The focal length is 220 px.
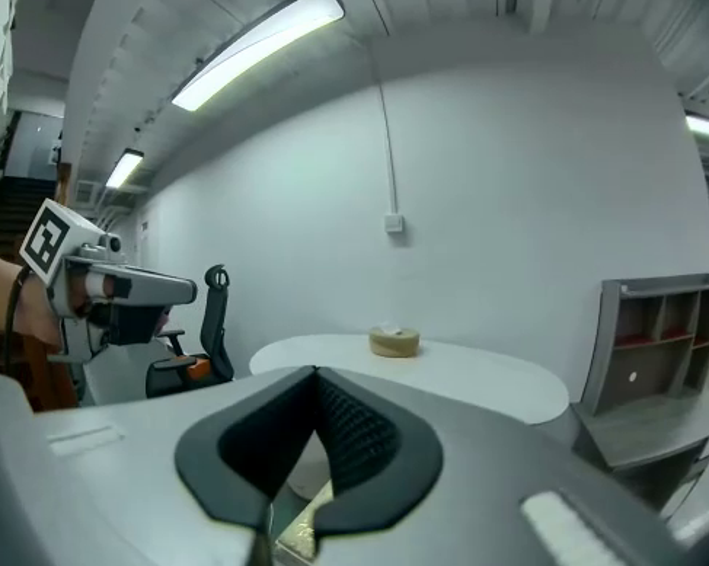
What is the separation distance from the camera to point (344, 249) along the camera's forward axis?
4.008 feet

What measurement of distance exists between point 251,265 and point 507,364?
161.6 centimetres

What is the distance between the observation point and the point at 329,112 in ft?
3.75

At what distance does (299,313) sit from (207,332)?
0.68 metres

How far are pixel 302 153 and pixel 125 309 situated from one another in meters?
1.41

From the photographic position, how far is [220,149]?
61.03 inches

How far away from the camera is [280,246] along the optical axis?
4.547 feet

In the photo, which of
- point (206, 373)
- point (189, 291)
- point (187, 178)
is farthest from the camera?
point (187, 178)

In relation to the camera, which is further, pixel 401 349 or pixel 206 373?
pixel 206 373

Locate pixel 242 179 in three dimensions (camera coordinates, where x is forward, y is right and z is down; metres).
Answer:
(1.468, -0.870, -0.813)

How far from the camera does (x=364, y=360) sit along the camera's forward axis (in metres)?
0.93

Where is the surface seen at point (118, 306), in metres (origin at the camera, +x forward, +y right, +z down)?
(0.134, -0.212, 0.028)

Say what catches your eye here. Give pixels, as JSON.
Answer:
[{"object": "stool", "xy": [312, 523]}]

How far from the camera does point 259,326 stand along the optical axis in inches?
60.66

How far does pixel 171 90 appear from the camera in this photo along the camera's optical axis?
3.208ft

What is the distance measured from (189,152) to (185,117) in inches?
19.28

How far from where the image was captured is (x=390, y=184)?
1.08 metres

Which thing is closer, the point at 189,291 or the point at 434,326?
the point at 189,291
